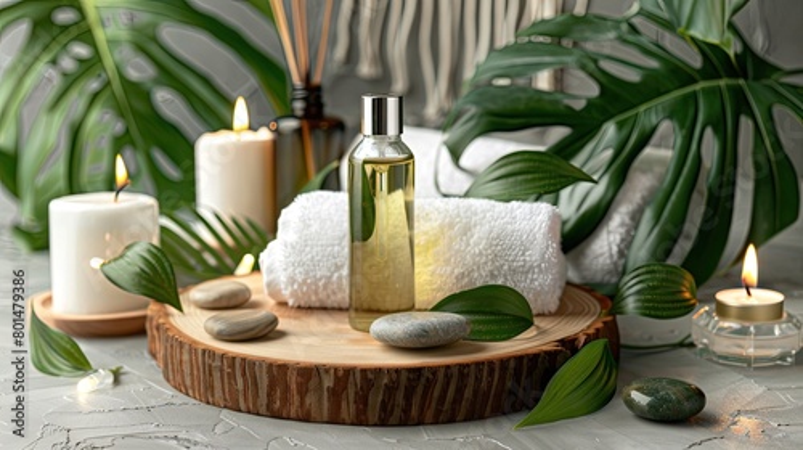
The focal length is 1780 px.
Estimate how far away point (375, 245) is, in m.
1.210
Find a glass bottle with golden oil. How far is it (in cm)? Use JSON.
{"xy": [381, 216], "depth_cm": 120.4}
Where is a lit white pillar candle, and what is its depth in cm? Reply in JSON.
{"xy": [92, 241], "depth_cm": 131.6}
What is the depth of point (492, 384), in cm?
114.6
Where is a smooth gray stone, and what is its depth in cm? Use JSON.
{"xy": [419, 328], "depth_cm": 115.7}
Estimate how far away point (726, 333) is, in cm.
124.9
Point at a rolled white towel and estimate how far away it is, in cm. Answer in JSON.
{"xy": [437, 249], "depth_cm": 124.8}
